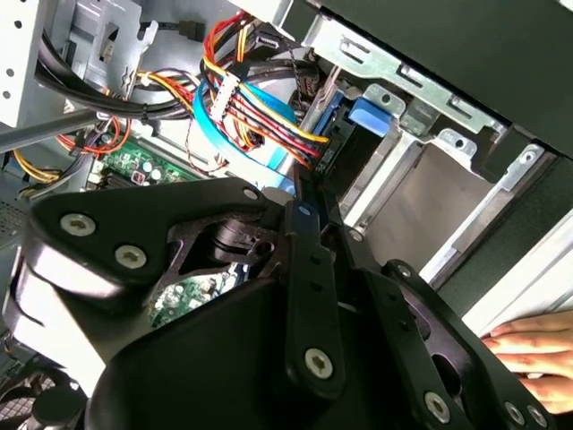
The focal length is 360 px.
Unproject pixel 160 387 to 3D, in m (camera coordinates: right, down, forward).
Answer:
(-0.020, 0.028, 0.056)

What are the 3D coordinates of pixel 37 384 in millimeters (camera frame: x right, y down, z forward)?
(-235, 163, 334)

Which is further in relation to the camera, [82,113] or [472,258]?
[82,113]

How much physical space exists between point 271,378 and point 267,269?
0.043m

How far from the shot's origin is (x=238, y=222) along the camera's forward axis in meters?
0.107

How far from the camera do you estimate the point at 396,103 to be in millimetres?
141

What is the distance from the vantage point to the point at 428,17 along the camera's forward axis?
116 millimetres

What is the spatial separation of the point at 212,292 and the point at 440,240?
0.240 m

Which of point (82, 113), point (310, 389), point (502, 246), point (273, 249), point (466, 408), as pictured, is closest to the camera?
point (310, 389)

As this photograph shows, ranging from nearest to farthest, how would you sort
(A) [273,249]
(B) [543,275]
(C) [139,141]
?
(A) [273,249] → (C) [139,141] → (B) [543,275]

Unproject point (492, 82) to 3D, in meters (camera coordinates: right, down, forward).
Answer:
(0.072, -0.046, 0.122)

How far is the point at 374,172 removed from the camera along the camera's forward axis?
160 millimetres

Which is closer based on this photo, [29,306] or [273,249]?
[29,306]

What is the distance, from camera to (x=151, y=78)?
0.783 ft

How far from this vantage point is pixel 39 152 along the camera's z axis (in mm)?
331

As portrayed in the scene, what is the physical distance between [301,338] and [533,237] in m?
0.124

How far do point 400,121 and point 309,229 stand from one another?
6.9 cm

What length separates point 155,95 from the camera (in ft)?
0.983

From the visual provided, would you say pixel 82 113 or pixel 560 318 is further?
pixel 560 318

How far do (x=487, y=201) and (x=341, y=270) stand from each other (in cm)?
7.6

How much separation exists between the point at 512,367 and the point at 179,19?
1.434 feet

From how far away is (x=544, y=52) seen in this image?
11.7cm

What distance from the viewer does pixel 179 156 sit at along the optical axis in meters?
0.318
